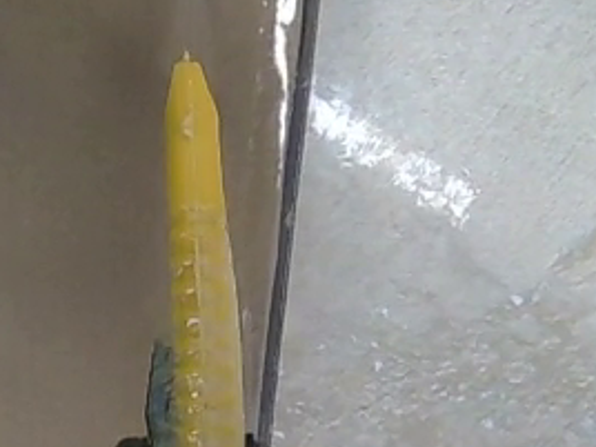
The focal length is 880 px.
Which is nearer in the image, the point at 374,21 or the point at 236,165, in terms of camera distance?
the point at 236,165

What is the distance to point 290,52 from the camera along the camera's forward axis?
167mm

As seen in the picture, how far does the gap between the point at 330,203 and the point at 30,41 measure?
3.06 inches

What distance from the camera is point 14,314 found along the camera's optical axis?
0.538ft

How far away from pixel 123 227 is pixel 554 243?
0.347 ft

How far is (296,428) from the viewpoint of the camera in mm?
212

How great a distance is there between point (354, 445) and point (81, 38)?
118 mm

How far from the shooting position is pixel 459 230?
210 millimetres

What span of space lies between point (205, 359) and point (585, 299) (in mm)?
130

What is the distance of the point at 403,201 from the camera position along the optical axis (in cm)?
20.7

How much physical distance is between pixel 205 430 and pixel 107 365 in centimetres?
6.1

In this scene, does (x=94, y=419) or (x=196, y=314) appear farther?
(x=94, y=419)

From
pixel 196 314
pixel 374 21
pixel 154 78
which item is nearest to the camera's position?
pixel 196 314

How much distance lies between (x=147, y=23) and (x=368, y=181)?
0.222 feet

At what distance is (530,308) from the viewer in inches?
8.53

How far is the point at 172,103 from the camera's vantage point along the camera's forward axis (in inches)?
4.98

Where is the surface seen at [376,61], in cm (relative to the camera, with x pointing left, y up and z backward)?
(-1.7, 3.5, -20.0)

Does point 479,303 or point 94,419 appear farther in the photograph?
point 479,303

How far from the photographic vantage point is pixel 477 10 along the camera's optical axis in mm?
202

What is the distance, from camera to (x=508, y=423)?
0.221 m

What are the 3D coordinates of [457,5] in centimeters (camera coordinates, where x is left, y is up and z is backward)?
(-3.3, 4.6, -20.1)

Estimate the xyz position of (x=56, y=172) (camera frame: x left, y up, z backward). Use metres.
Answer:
(0.045, 0.009, -0.161)

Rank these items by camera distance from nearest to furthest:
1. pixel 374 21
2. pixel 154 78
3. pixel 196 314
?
pixel 196 314, pixel 154 78, pixel 374 21
